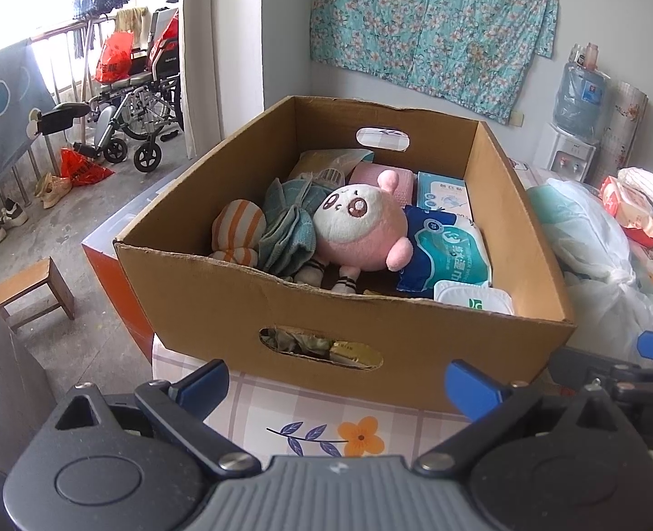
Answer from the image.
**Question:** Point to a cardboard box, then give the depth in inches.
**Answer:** [425, 337], 7 inches

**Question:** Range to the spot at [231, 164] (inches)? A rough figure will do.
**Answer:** 13 inches

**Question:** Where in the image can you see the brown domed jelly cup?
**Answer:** Can't see any brown domed jelly cup

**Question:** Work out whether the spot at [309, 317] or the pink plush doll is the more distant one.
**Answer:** The pink plush doll

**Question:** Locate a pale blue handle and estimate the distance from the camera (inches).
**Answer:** Not in the image

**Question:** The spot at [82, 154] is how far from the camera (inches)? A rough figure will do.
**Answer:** 65 inches

